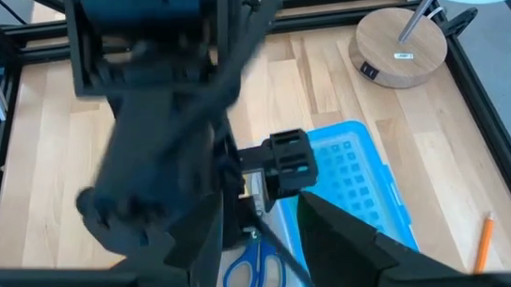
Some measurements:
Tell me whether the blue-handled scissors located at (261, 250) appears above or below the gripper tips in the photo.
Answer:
below
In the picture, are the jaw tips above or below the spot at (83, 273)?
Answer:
above
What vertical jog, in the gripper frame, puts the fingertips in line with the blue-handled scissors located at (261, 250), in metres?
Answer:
0.198m down
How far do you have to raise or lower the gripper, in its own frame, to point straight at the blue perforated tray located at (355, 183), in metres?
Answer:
0.129m down
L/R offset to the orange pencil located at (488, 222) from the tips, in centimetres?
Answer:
33.0cm right
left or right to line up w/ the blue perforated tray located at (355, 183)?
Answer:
right
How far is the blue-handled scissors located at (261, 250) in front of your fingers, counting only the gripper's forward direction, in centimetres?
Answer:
roughly 22.0cm
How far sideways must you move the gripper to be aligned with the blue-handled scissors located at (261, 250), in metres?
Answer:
0.029m right
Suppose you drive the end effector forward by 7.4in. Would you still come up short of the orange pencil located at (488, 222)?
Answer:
yes
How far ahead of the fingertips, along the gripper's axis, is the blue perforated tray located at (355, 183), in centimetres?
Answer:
roughly 27.2cm
